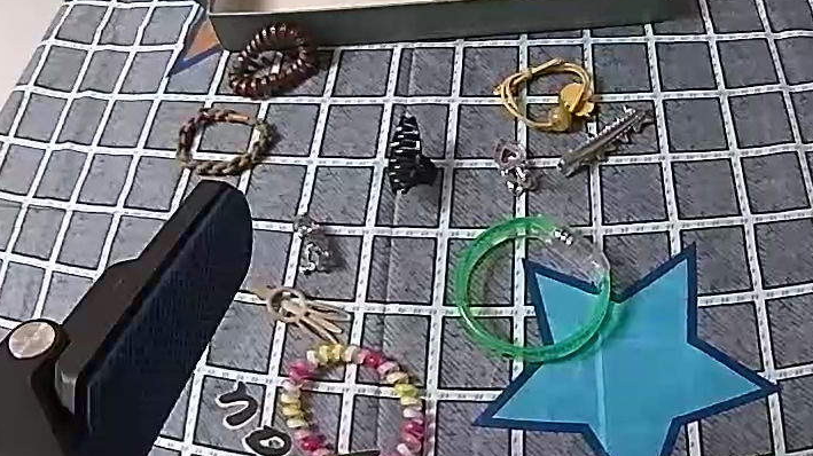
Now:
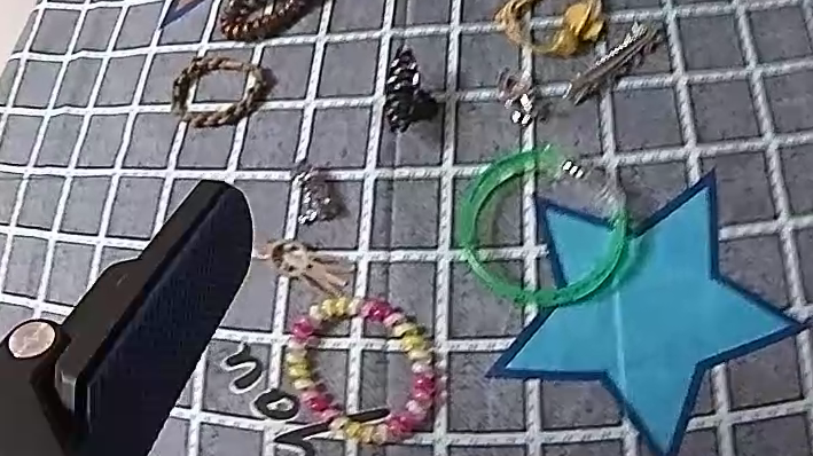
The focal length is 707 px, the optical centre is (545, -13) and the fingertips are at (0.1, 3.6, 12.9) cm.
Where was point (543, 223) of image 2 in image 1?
[532, 285]
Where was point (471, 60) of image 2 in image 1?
[470, 130]
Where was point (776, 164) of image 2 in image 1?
[753, 240]
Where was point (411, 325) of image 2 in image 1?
[403, 374]
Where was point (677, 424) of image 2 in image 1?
out of view
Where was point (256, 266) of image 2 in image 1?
[253, 306]
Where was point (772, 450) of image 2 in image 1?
out of view
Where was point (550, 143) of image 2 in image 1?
[542, 212]
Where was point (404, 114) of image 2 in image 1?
[404, 177]
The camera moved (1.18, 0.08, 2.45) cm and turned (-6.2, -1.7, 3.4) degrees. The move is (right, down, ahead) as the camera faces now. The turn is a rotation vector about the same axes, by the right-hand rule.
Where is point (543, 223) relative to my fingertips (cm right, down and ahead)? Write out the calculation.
Match in image 1: (532, 285)
Lens distortion: significant, but it mostly cancels in the depth
With the camera's turn undone = (532, 285) rotated by (6.2, 1.7, -3.4) degrees = (568, 198)
Parallax in x = 568 − 543 = 25 px
Pixels from centre = 568 − 545 = 23 px
Depth = (focal length × move right − pixels from centre × move ahead) / parallax = (707 × 1.18 − 23 × 2.45) / 25 = (834.26 − 56.35) / 25 = 777.91 / 25 = 31.1 cm
Right of the camera ≈ -0.1 cm
Down from the camera ≈ 10.8 cm
Offset = (right, down, depth) − fingertips = (-0.1, 10.8, 31.1) − (0.1, 3.6, 12.9) = (-0.2, 7.2, 18.2) cm
Is that point where the fingertips would close? no
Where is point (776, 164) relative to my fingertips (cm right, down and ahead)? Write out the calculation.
Match in image 1: (753, 240)
Lens distortion: too large to triangulate
Depth ≈ 32.1 cm
Right of the camera ≈ 11.2 cm
Down from the camera ≈ 8.6 cm
Offset = (right, down, depth) − fingertips = (11.2, 8.6, 32.1) − (0.1, 3.6, 12.9) = (11.1, 5.0, 19.2) cm
Is that point where the fingertips would close? no
